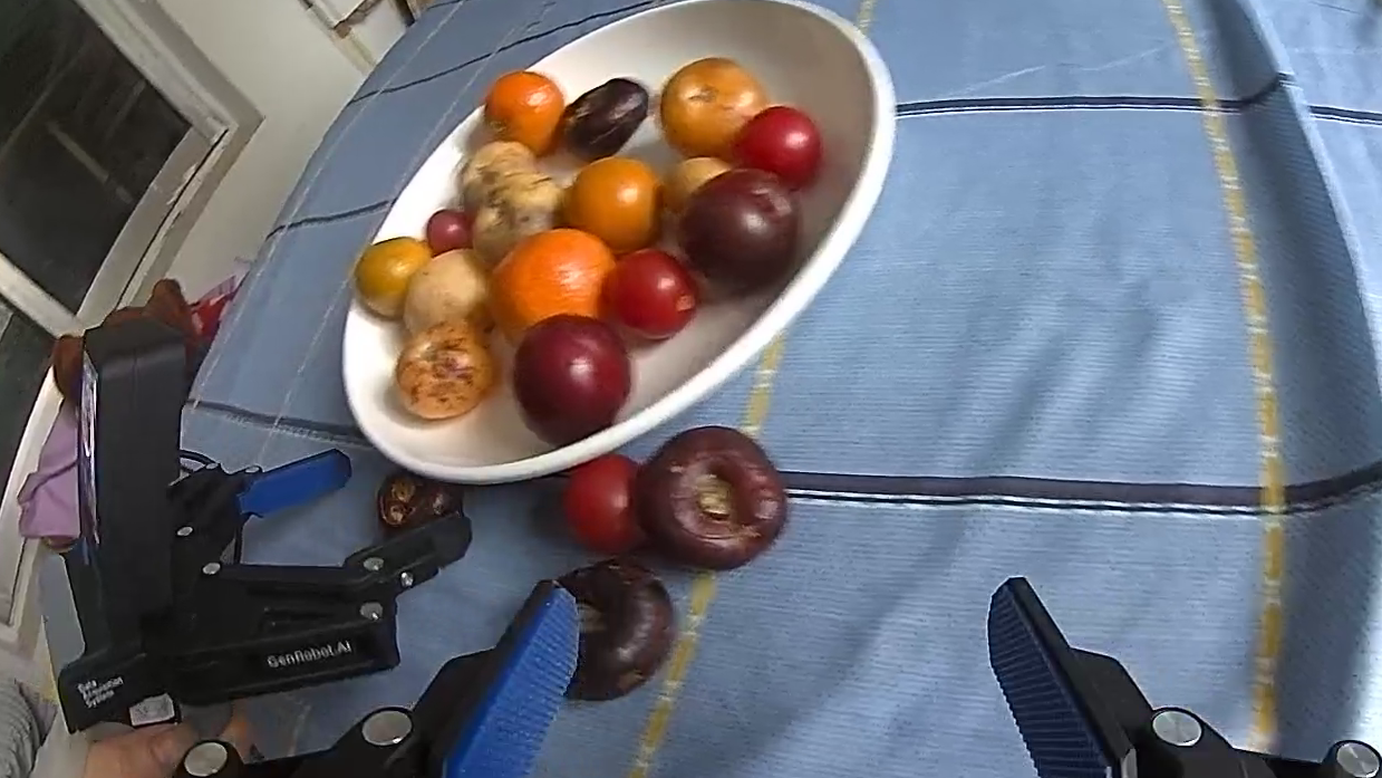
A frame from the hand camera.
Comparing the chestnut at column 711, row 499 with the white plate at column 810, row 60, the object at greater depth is the white plate.
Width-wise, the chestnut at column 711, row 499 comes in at 4 centimetres.
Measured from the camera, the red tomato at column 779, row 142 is 23 centimetres away.
